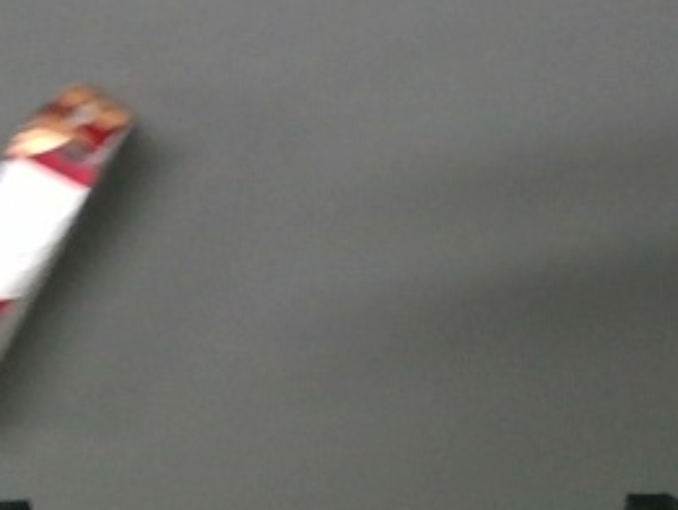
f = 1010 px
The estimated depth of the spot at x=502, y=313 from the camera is 62 cm.
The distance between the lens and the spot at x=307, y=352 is 64 cm.
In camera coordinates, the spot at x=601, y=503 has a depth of 66 cm.
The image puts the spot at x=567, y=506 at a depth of 66 cm.
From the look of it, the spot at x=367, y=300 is 62 cm from the camera.
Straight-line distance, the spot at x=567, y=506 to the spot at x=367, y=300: 19 cm.
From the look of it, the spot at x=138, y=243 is 62 cm from the camera.
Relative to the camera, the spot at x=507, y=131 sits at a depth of 58 cm.
